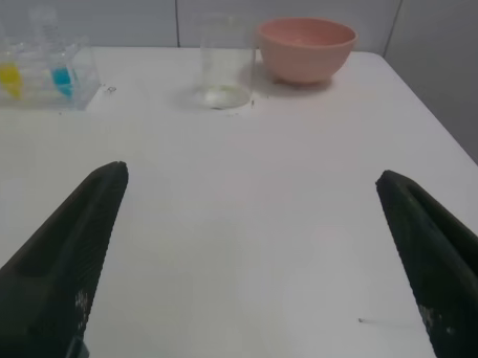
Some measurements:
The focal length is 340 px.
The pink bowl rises 74 millimetres from the tabletop.
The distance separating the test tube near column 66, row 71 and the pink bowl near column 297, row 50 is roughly 308 millimetres.
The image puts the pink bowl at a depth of 461 millimetres.
